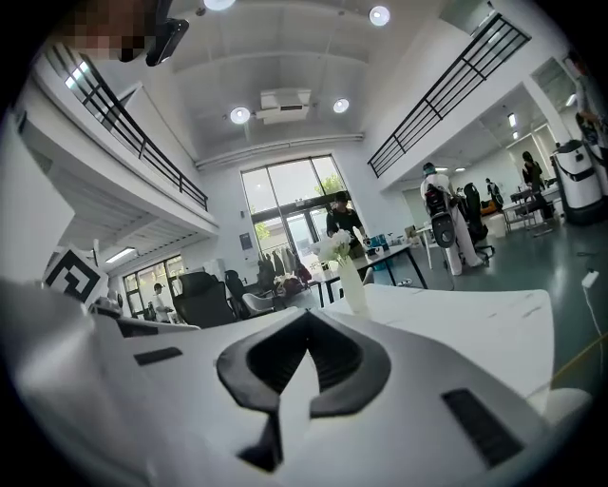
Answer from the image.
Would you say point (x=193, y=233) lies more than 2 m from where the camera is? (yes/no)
yes

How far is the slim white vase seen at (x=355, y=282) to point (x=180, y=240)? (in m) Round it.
5.0 m

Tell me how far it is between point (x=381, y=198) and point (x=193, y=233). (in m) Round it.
6.3 m

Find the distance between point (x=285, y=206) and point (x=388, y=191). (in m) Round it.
3.9 m

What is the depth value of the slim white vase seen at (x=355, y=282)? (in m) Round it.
0.5 m

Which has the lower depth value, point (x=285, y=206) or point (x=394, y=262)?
point (x=394, y=262)

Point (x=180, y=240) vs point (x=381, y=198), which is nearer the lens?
point (x=180, y=240)

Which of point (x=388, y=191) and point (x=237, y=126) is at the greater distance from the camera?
point (x=388, y=191)

